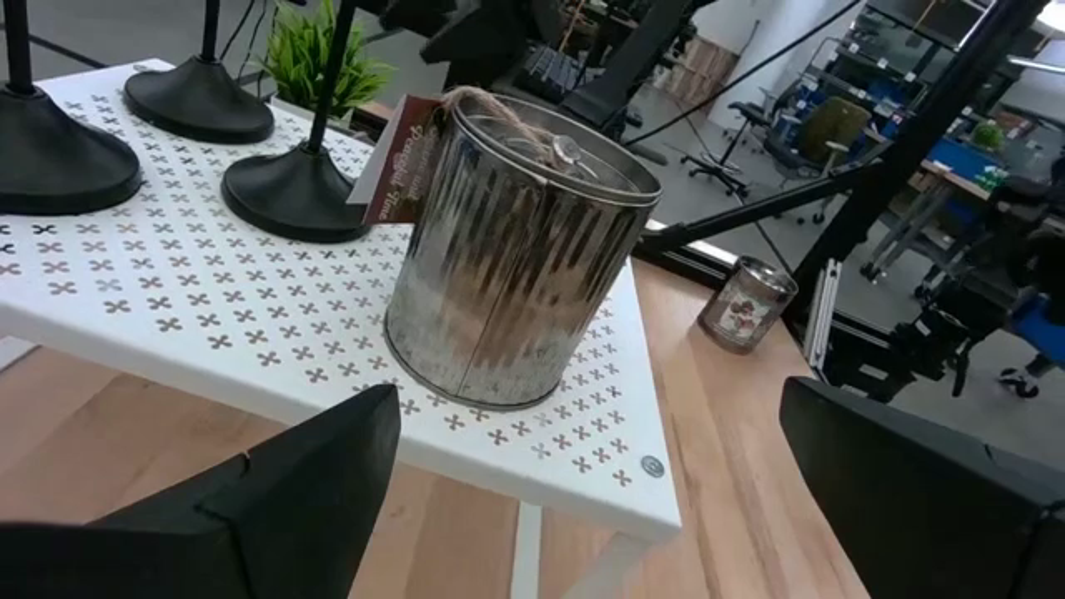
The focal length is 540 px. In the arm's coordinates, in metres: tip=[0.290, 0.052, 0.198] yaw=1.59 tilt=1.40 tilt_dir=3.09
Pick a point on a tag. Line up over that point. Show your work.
Tag: at (393, 182)
Going straight down, the gripper lands at: (479, 589)
Gap right in the image ≈ -0.062 m
Gap up in the image ≈ 0.103 m
Image right, in the arm's axes = (cos(yaw), sin(yaw)) = (cos(1.59), sin(1.59)) = (-0.019, 1.000)
Image up, in the arm's axes = (-sin(yaw), cos(yaw)) = (-1.000, -0.019)
Move = gap right × image right + gap up × image up = -0.062 × (-0.019, 1.000) + 0.103 × (-1.000, -0.019) = (-0.102, -0.064) m
Goal = tip + move = (0.290, 0.052) + (-0.102, -0.064) = (0.188, -0.012) m
Distance to move = √((-0.102)² + (-0.064)²) = 0.120 m
Lined up to begin with (within 0.02 m)? 0.120 ≥ 0.02, so no
